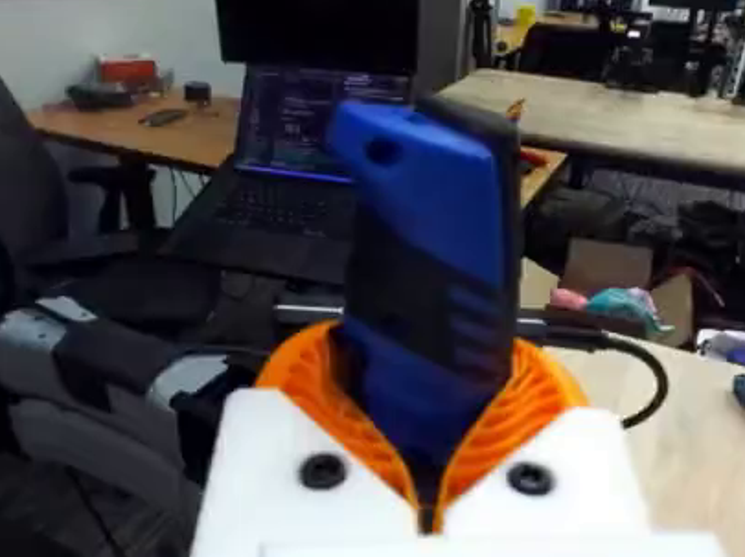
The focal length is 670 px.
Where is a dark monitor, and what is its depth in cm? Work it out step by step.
Pixel: (319, 17)
Opposite edges: (219, 19), (418, 19)
Size in the image = 418 − 219 = 199 px
True size ≈ 59.4 cm
Depth = focal length × true size / size in the image = 670 × 59.4 / 199 = 200.0 cm
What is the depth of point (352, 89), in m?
1.159
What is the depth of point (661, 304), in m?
1.121
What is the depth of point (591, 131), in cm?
215.8
